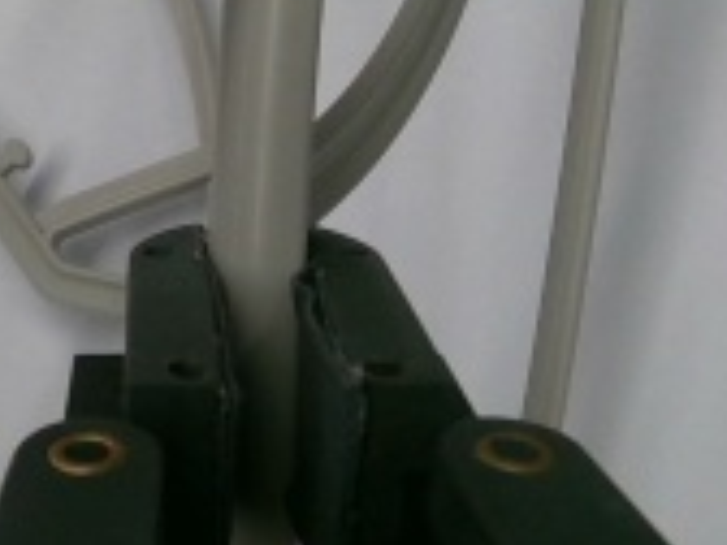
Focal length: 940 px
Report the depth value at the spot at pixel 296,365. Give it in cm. 9.5 cm.
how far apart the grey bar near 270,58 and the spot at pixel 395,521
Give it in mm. 44 mm.
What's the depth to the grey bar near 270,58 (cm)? 9.1 cm.
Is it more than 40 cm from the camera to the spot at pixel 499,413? No.
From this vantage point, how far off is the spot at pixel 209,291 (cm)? 9.1 cm.
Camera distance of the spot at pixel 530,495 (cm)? 7.1 cm.
